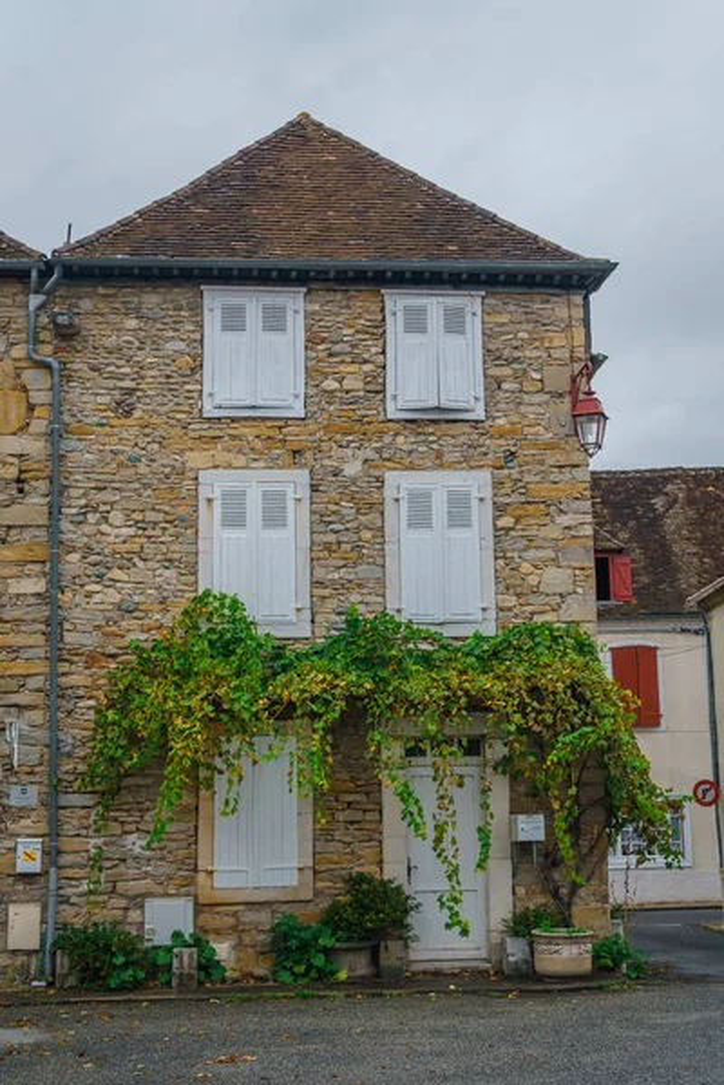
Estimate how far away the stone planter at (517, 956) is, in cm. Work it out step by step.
Opposite edges: (517, 936), (517, 976)
Actual size ≈ 35.4 cm
Apparent size = 976 − 936 = 40 px
Focal length ≈ 1410 px
Depth = focal length × actual size ÷ apparent size = 1410 × 35.4 ÷ 40 = 1247.8 cm
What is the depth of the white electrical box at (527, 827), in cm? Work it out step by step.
Opposite edges: (510, 828), (545, 828)
Actual size ≈ 30.9 cm
Apparent size = 545 − 510 = 35 px
Depth = focal length × actual size ÷ apparent size = 1410 × 30.9 ÷ 35 = 1244.8 cm
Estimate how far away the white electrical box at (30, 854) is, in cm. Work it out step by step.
Opposite edges: (28, 838), (28, 875)
Actual size ≈ 32.3 cm
Apparent size = 875 − 838 = 37 px
Depth = focal length × actual size ÷ apparent size = 1410 × 32.3 ÷ 37 = 1230.9 cm
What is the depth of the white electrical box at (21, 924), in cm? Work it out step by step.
Opposite edges: (24, 903), (24, 951)
Actual size ≈ 41.6 cm
Apparent size = 951 − 903 = 48 px
Depth = focal length × actual size ÷ apparent size = 1410 × 41.6 ÷ 48 = 1222.0 cm
